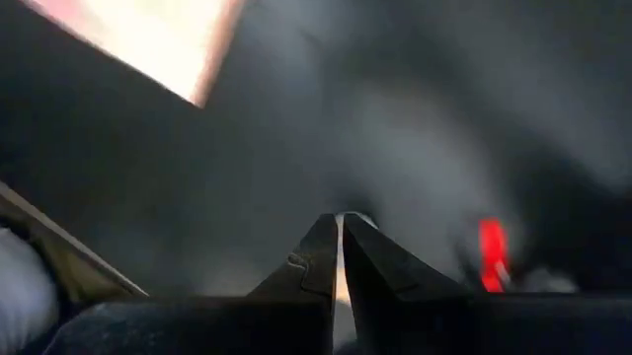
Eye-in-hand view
range to pixel (140, 275): 34.4 cm.
pixel (477, 235) depth estimate: 23.8 cm.
pixel (614, 250) z-depth: 20.2 cm.
est. distance pixel (375, 236) to pixel (477, 235): 18.8 cm.
pixel (365, 197) z distance from camera: 24.5 cm.
depth of pixel (303, 189): 25.4 cm.
pixel (263, 274) depth value: 30.5 cm.
